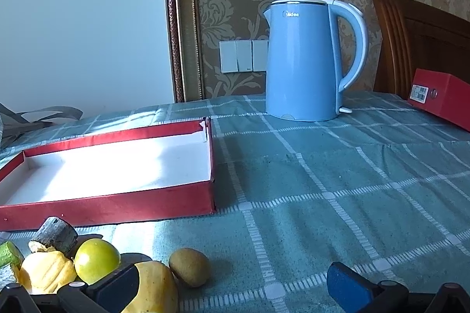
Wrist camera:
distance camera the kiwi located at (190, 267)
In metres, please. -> 0.190 metres
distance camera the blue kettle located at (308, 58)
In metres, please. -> 0.468 metres
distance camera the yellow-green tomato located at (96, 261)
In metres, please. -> 0.186 metres
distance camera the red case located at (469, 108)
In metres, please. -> 0.441 metres
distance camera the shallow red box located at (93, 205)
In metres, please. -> 0.244 metres
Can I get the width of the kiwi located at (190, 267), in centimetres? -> 3.1 centimetres
